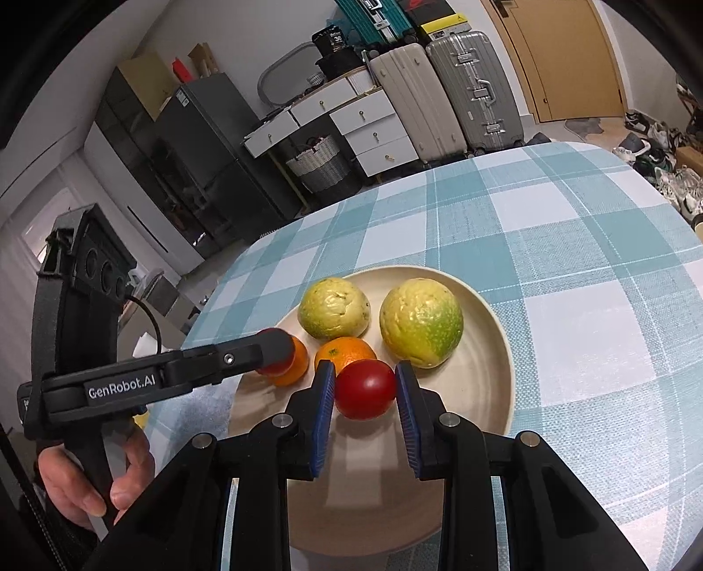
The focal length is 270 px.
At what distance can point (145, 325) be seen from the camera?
90.6cm

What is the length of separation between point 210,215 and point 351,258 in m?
2.736

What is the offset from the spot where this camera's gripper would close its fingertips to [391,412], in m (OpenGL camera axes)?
(0.014, -0.026, -0.016)

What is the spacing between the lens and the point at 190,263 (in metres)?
2.878

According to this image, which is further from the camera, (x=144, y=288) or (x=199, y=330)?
(x=144, y=288)

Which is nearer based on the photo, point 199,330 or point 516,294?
point 516,294

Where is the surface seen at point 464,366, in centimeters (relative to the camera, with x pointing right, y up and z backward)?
(5.5, -3.5, -13.8)

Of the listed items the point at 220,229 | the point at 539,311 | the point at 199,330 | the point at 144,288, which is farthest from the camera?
the point at 220,229

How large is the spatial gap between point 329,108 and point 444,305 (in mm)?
1860

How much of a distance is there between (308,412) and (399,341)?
65 millimetres

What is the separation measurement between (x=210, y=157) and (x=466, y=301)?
7.842 feet

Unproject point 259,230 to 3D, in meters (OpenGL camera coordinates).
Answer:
(-0.955, 0.667, -2.272)

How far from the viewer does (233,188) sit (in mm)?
1941

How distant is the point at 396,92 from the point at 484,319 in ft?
5.780

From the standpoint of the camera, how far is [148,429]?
28.5 cm

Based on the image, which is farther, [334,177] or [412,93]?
[334,177]

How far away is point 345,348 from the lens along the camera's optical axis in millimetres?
151

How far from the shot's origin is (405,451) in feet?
0.413

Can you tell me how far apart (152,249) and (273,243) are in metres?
3.388

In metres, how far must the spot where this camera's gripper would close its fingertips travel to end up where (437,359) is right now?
0.037

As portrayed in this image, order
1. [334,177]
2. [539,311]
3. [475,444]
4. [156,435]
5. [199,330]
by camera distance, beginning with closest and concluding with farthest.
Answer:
[475,444]
[539,311]
[156,435]
[199,330]
[334,177]

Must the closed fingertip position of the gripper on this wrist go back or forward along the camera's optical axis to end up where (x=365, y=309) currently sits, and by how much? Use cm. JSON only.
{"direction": "forward", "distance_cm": 4.9}

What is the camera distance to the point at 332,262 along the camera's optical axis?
331 mm

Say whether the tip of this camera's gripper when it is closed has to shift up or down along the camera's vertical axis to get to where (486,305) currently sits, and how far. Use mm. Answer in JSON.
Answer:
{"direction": "up", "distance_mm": 36}

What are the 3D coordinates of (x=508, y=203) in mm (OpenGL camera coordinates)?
(136, 95, -216)

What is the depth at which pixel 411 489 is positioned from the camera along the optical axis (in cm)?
10.9

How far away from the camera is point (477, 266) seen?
0.619 feet
